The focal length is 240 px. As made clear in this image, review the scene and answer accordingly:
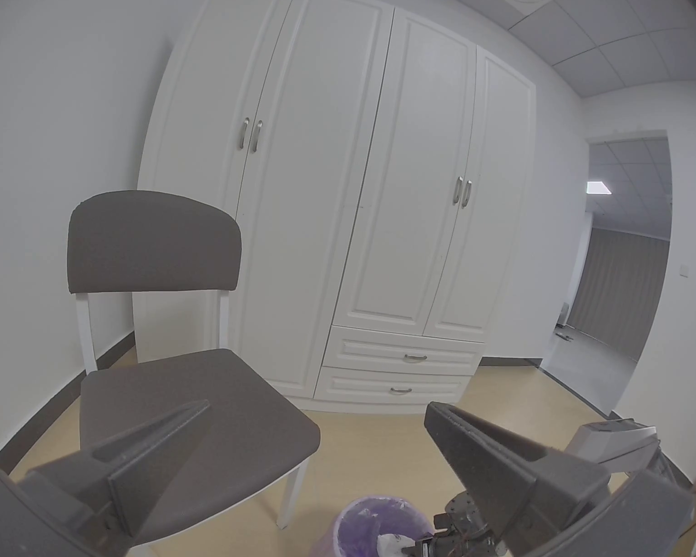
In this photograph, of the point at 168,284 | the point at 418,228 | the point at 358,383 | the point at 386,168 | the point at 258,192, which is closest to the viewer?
the point at 168,284

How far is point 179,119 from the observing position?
0.593m

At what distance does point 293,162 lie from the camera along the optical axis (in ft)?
2.374

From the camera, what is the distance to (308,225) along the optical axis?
781 millimetres

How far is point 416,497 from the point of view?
627 millimetres

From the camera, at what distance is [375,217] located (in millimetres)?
826

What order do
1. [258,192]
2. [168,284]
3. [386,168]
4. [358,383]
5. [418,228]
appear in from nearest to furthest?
[168,284], [258,192], [386,168], [418,228], [358,383]

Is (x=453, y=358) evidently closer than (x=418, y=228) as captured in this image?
No

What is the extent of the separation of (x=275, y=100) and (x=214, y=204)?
0.407 meters

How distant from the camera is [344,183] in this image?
77.5cm

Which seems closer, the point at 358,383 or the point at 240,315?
the point at 240,315

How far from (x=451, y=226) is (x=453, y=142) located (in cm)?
33.2

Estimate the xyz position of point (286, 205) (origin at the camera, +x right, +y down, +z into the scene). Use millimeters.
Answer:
(-200, -245, 751)

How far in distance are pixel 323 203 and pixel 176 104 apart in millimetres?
643

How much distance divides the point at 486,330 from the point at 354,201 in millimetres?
872

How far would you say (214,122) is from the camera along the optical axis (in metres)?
0.628

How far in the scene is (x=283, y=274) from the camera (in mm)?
800

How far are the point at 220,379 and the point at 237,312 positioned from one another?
0.396 meters

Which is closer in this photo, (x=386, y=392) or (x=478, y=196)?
(x=478, y=196)

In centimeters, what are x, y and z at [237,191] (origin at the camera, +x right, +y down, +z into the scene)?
(-35.8, -29.2, 70.3)

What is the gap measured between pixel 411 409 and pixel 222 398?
100.2 cm

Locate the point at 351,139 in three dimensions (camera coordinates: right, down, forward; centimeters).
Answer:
(2.1, -47.4, 74.6)

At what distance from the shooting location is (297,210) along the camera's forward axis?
762 millimetres
